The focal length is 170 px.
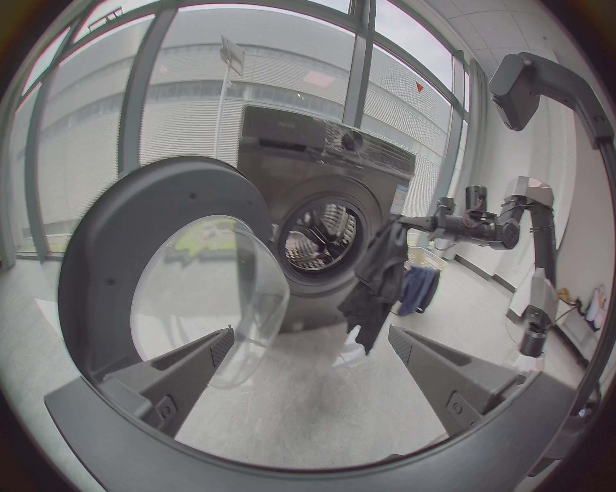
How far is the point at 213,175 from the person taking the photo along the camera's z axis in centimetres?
19.3

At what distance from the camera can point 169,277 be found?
6.19 inches

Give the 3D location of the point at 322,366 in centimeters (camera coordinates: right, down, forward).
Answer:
(6.4, 50.8, 60.3)

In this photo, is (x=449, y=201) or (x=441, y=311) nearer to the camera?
(x=449, y=201)

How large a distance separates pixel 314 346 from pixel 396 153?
0.843 metres

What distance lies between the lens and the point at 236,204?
0.261m

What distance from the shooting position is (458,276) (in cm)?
155.1

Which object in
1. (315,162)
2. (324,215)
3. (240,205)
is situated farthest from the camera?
(324,215)

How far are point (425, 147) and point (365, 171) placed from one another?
1696mm

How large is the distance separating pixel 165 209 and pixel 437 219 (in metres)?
0.456

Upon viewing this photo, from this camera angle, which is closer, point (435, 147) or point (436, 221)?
point (436, 221)

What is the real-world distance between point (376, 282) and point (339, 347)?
49.6 cm

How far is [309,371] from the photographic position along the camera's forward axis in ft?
1.890

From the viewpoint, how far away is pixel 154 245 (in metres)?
0.141

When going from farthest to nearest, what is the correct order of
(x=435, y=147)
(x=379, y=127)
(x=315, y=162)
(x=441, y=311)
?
(x=435, y=147), (x=379, y=127), (x=441, y=311), (x=315, y=162)

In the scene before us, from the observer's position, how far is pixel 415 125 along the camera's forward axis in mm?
1260

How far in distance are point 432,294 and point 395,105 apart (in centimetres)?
158.4

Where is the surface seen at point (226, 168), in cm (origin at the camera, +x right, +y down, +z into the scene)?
(-11.7, -11.1, 21.4)

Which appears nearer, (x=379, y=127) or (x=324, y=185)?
(x=324, y=185)

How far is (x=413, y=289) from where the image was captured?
778mm

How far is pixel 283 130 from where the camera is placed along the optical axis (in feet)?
1.157

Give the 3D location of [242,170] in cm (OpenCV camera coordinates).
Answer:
(-16.2, -18.7, 37.8)

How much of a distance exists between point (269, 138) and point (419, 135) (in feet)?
5.953
